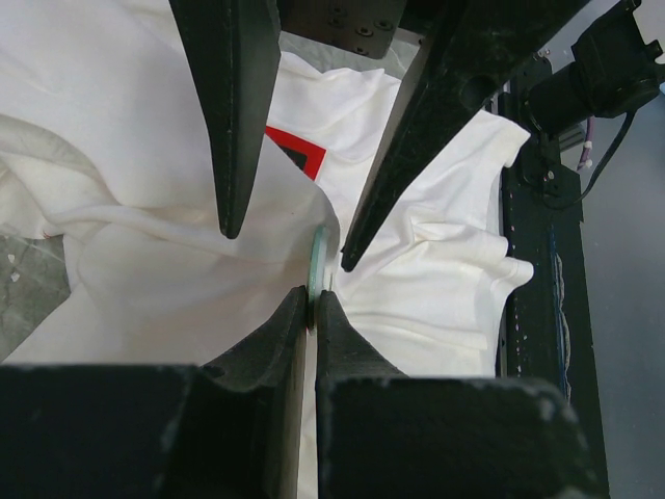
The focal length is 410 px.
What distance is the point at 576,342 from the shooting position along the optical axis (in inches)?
16.61

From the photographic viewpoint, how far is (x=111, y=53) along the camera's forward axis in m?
0.243

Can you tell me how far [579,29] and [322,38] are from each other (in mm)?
644

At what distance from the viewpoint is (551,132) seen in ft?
1.517

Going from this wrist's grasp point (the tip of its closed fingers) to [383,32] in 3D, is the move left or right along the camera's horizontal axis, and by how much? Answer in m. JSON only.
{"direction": "right", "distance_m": 0.023}

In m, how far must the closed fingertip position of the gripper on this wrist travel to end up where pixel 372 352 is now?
0.062

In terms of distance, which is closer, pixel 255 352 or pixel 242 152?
pixel 255 352

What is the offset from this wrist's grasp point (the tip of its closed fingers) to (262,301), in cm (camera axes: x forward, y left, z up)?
(3.4, 2.5, -0.5)

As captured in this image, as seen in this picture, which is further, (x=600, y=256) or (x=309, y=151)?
(x=600, y=256)

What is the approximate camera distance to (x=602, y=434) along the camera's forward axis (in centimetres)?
40.7

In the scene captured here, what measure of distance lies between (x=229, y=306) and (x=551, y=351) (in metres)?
0.351

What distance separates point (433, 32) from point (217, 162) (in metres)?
0.069

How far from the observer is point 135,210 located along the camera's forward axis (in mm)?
194

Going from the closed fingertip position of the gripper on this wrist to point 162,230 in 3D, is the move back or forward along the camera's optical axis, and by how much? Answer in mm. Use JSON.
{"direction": "forward", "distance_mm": 39}

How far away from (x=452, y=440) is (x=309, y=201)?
0.153 m

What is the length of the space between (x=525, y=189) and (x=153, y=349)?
1.333 ft

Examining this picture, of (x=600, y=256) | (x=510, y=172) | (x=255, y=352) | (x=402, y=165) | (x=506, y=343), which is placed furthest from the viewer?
(x=600, y=256)

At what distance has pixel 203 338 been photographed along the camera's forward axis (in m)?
0.190

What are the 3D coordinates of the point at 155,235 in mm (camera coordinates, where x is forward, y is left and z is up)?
(191, 83, 8)

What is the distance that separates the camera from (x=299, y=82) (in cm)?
33.0

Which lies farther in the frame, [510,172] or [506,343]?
[510,172]

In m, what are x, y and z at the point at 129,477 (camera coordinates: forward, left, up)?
(0.029, 0.015, -0.016)

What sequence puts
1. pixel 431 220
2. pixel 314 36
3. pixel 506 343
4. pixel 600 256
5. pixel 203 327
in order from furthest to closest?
1. pixel 600 256
2. pixel 506 343
3. pixel 431 220
4. pixel 203 327
5. pixel 314 36

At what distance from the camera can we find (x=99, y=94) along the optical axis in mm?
241

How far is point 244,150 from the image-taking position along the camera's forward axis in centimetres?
12.7

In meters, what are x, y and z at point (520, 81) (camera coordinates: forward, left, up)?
(0.478, -0.224, 0.202)

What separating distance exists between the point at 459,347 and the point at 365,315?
3.78 inches
